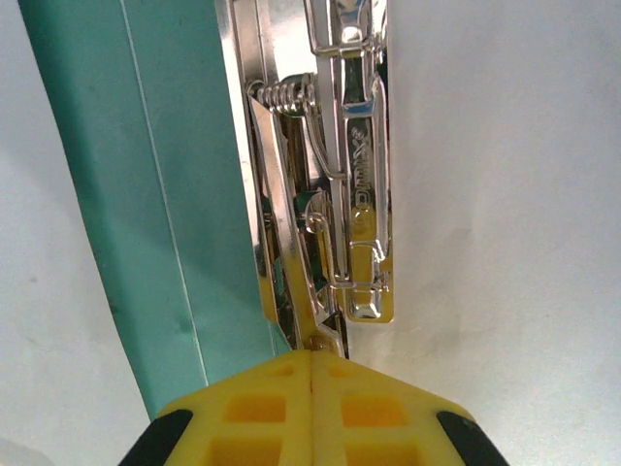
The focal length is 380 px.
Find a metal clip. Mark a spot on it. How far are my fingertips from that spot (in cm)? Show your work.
Where the fingertips would meet: pixel (314, 369), depth ≈ 9.4 cm
Metal clip: pixel (313, 152), depth ≈ 7.1 cm
Ahead = object depth - fingertip depth = 7.1 - 9.4 = -2.3 cm
Right of the fingertips ≈ 0.0 cm
Down from the fingertips ≈ -4.9 cm
Distance = sqrt(ahead^2 + right^2 + down^2) = sqrt((-2.3)^2 + 0.0^2 + (-4.9)^2) = 5.4 cm
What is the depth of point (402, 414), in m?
0.065
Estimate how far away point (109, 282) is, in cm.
9.5
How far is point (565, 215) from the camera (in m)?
0.078
